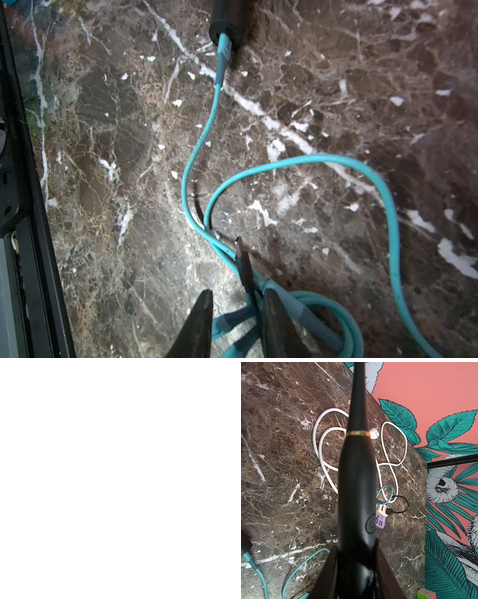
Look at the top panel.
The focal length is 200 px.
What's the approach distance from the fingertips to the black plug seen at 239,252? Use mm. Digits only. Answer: 21
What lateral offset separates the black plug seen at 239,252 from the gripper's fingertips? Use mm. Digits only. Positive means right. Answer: +1
